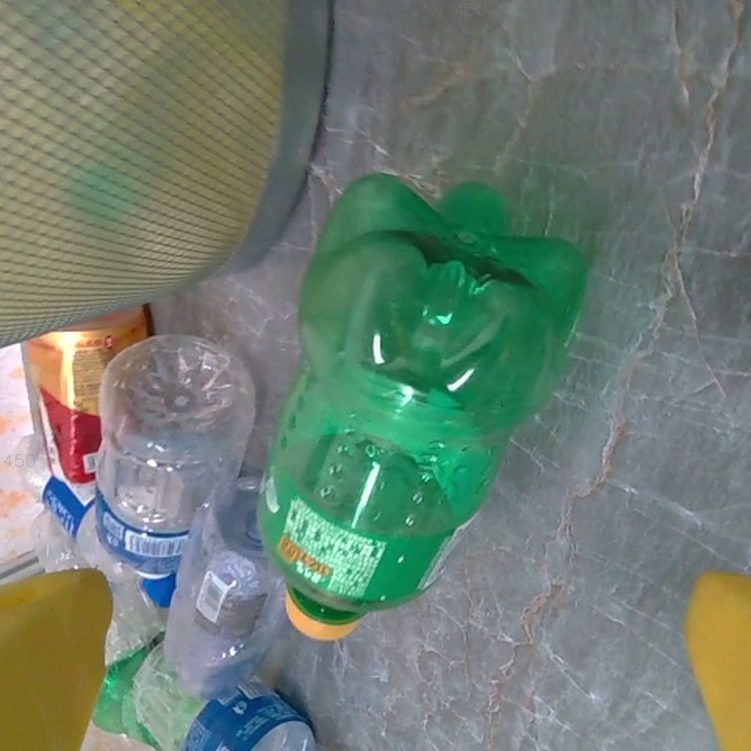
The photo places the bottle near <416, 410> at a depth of 12 cm.
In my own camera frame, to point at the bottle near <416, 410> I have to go up.
